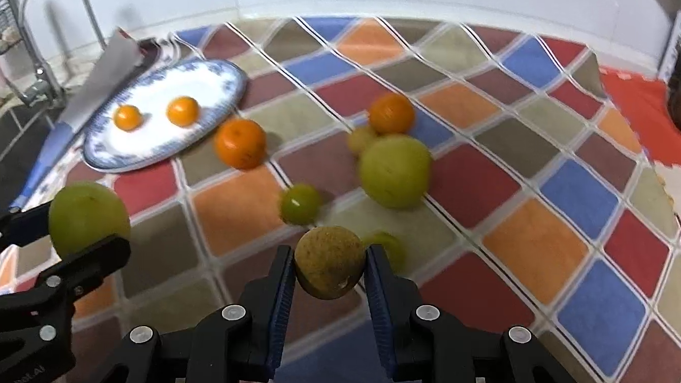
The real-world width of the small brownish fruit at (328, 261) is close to 0.026 meters.
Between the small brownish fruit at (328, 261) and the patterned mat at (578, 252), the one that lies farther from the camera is the patterned mat.
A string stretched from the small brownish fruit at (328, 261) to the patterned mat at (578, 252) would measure 0.189 meters.
